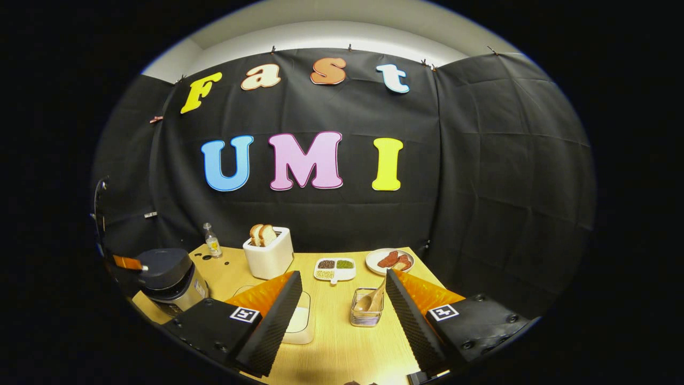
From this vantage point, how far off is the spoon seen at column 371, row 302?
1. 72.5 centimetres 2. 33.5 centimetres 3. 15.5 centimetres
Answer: 2
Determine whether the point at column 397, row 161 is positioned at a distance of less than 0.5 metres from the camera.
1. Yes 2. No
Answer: 2
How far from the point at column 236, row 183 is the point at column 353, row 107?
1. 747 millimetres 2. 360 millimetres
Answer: 1
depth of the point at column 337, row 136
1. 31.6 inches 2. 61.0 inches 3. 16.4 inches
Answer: 1
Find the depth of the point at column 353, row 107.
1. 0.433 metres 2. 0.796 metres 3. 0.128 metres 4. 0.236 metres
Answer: 2
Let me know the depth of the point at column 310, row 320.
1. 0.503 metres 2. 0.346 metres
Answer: 2
